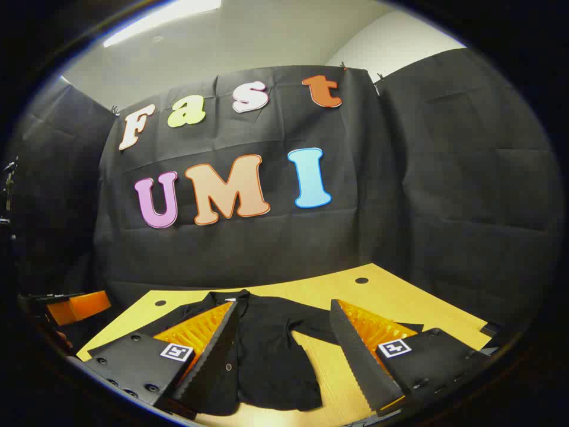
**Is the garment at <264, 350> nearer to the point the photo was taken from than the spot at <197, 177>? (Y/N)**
Y

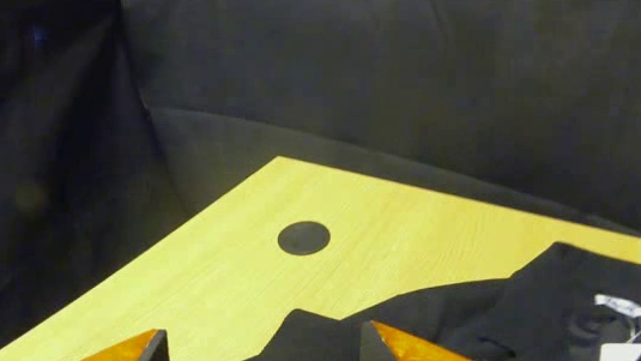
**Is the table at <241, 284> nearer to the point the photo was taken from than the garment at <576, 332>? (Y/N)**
N

